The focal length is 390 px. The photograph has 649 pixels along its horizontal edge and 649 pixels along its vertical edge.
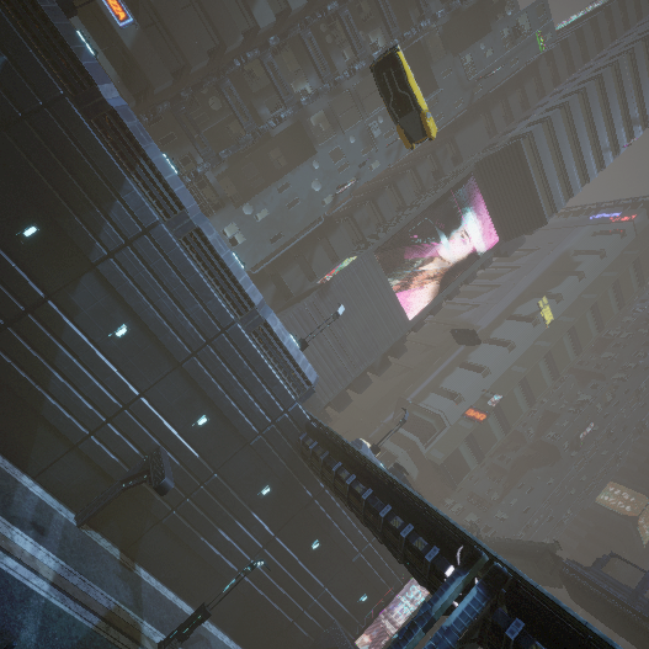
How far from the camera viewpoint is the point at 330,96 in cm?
3507

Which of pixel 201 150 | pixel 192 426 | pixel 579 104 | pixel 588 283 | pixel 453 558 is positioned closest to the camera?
pixel 453 558

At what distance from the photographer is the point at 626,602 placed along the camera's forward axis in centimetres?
2831

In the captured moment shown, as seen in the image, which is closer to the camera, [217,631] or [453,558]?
[453,558]

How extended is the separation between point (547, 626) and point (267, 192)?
3179 centimetres

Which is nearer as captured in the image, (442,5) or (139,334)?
(139,334)

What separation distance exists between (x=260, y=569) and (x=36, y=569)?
13122 millimetres

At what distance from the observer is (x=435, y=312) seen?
45.3 meters

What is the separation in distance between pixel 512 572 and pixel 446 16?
152ft

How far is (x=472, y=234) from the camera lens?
5182 centimetres

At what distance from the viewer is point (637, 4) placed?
54903 mm

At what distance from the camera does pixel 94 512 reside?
17.8m

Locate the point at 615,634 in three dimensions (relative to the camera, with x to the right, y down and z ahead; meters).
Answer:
(53.25, 57.19, 72.12)

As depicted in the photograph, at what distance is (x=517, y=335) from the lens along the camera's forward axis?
6069 cm

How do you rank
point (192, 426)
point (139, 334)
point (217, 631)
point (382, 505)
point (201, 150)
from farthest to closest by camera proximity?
point (201, 150)
point (217, 631)
point (192, 426)
point (139, 334)
point (382, 505)

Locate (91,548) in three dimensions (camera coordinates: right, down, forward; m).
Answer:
(-10.80, 10.42, 17.33)

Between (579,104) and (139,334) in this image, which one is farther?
(579,104)

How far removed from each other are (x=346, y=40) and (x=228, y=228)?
1946cm

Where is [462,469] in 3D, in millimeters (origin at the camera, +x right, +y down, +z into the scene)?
(19128, 20413, 54914)

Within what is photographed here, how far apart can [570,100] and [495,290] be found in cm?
3684

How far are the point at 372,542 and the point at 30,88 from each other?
31.0 meters

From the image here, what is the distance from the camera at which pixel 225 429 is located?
21275mm

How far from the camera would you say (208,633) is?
2096cm
